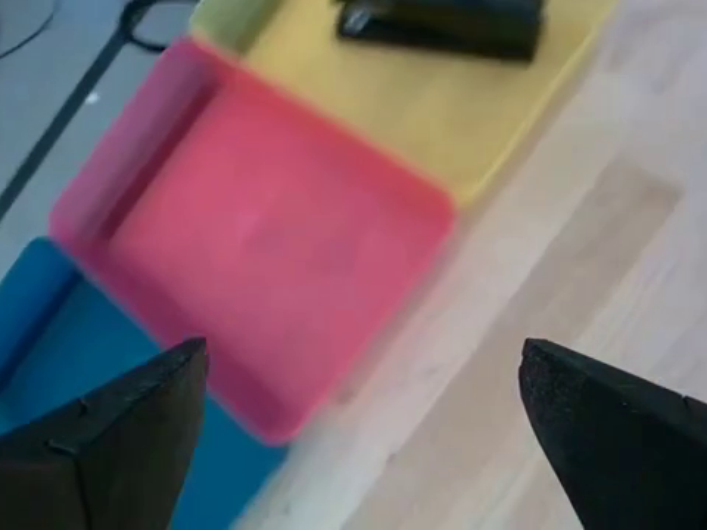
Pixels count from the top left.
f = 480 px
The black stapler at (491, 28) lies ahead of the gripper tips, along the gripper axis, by 27 centimetres.
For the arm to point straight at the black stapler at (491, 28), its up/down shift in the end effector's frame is 10 centimetres up.
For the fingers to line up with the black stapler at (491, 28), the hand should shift 11 centimetres to the right.
